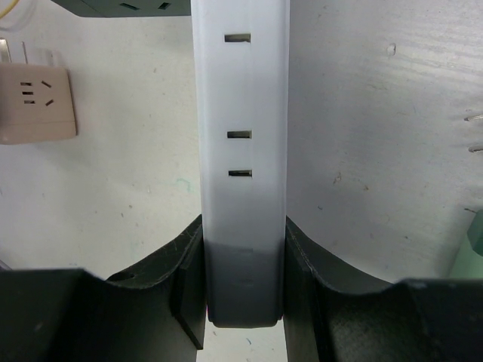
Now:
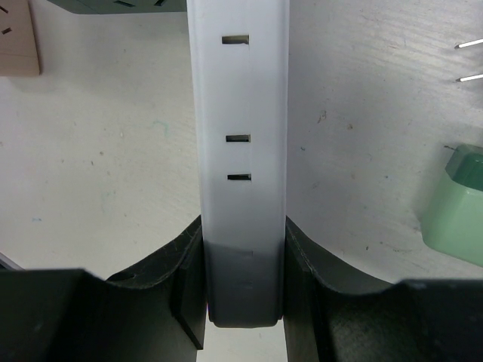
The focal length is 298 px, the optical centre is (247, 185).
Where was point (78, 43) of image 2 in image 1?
[109, 109]
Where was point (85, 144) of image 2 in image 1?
[116, 197]
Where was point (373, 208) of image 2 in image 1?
[394, 267]
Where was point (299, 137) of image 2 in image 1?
[315, 197]
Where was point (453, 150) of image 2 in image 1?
[474, 213]
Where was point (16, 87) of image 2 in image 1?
[56, 146]
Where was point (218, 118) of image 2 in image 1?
moved
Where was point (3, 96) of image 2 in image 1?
[45, 154]
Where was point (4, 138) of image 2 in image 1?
[46, 190]
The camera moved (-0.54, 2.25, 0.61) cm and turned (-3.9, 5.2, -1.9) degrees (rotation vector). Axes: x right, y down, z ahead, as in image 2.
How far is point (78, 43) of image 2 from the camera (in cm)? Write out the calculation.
In image 1: (109, 109)
Lens distortion: small
With the camera's turn undone = (109, 109) rotated by (3.9, -5.2, 1.9) degrees = (74, 77)
Parallax in y = 77 - 43 = 34 px
Pixels from centre = 77 - 185 = -108 px
Depth = (focal length * move down - pixels from centre * move ahead) / parallax = (298 * 2.25 - (-108) * 0.61) / 34 = (670.5 - (-65.88)) / 34 = 736.38 / 34 = 21.7 cm
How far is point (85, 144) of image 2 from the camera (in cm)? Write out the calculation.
In image 1: (116, 197)
Lens distortion: small
With the camera's turn undone = (116, 197) rotated by (3.9, -5.2, 1.9) degrees = (82, 172)
Parallax in y = 172 - 144 = 28 px
Pixels from centre = 172 - 185 = -13 px
Depth = (focal length * move down - pixels from centre * move ahead) / parallax = (298 * 2.25 - (-13) * 0.61) / 28 = (670.5 - (-7.93)) / 28 = 678.43 / 28 = 24.2 cm
